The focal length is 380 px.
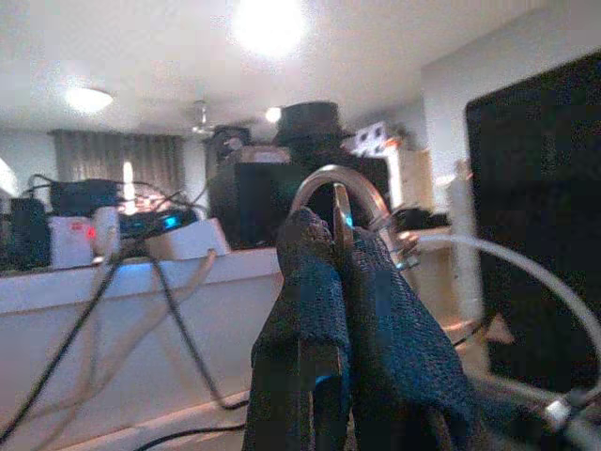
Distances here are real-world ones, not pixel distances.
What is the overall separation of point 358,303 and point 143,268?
418 millimetres

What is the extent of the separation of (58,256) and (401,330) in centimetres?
49.8

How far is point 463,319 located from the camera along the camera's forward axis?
64.9 cm

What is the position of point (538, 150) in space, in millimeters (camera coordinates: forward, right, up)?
(520, 323, 105)

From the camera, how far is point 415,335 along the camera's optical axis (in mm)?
62

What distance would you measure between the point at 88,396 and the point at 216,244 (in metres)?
0.215

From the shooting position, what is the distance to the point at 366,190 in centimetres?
36.4

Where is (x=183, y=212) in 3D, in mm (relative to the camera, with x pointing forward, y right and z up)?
(475, -151, 18)

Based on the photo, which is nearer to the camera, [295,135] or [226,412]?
[226,412]

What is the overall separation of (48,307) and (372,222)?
0.348m

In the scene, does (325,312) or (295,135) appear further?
(295,135)

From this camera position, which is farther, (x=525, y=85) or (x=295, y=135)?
(x=295, y=135)

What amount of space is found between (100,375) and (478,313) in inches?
21.69

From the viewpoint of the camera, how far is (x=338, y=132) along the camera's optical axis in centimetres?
79.7

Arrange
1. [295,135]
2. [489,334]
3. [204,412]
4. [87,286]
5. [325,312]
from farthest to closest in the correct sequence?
[295,135] > [489,334] > [204,412] > [87,286] > [325,312]

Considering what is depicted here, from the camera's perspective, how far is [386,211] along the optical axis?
0.348 m

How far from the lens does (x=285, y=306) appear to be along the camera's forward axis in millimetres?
68

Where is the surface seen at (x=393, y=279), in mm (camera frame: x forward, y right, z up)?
(74, 17, -10)

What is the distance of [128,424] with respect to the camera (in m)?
0.447

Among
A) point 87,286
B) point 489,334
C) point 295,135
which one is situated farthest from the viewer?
point 295,135

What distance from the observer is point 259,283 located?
1.743 feet

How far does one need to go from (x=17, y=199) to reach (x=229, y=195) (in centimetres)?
30.4

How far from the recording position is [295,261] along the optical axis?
0.264 feet
